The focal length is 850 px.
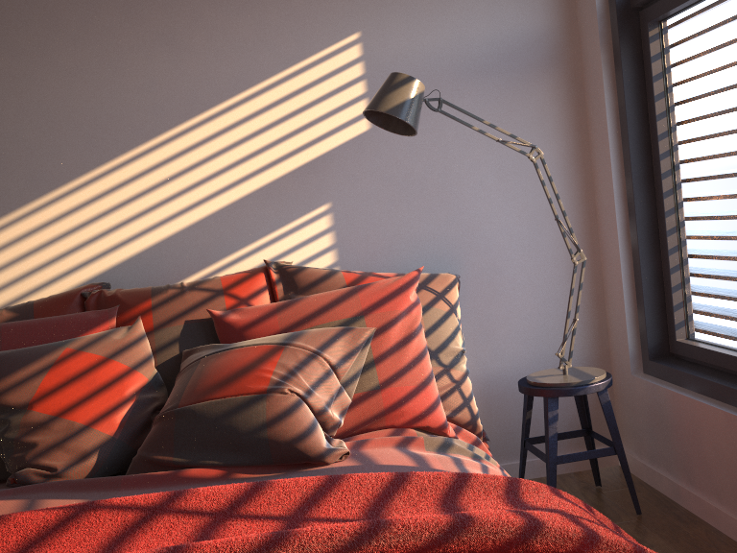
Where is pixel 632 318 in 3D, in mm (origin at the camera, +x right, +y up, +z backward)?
(1030, -163, -3333)

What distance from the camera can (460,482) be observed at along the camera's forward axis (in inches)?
69.7

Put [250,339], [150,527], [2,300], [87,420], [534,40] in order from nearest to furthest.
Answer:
[150,527] < [87,420] < [250,339] < [2,300] < [534,40]

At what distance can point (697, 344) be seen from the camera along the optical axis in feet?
10.2

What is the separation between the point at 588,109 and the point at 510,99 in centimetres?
32

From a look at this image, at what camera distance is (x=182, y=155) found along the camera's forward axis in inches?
129

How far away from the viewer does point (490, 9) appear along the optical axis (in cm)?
339

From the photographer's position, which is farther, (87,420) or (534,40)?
(534,40)

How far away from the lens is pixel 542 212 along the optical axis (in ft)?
11.4

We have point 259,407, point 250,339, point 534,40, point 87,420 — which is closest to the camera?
point 259,407

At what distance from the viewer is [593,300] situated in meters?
3.51

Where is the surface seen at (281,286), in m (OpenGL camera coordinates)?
(-0.32, -0.04, -3.09)

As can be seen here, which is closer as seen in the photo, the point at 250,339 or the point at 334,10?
the point at 250,339

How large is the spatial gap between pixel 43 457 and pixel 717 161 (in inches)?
91.1

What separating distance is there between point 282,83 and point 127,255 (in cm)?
90

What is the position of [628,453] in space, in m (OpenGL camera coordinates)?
(1.05, -0.72, -3.44)

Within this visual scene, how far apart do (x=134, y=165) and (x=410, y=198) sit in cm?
108

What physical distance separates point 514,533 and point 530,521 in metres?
0.05

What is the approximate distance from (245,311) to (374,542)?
1568 millimetres

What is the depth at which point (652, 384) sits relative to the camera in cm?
317

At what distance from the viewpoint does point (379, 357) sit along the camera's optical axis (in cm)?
264

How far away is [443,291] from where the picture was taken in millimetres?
3180

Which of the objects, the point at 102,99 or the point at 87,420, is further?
the point at 102,99
